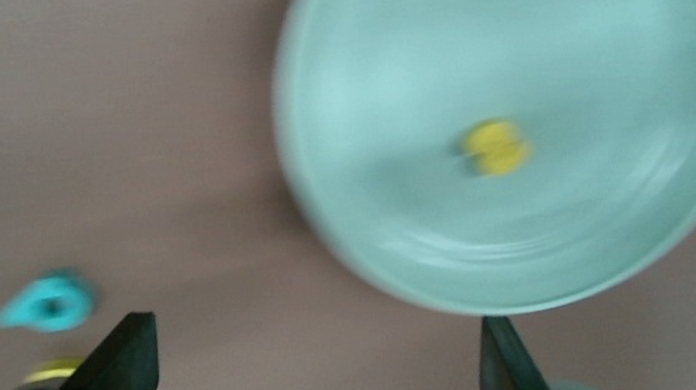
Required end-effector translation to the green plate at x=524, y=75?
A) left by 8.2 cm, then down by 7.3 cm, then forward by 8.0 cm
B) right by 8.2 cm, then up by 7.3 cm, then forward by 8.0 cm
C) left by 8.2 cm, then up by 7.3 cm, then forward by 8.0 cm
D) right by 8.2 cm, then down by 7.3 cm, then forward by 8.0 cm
B) right by 8.2 cm, then up by 7.3 cm, then forward by 8.0 cm
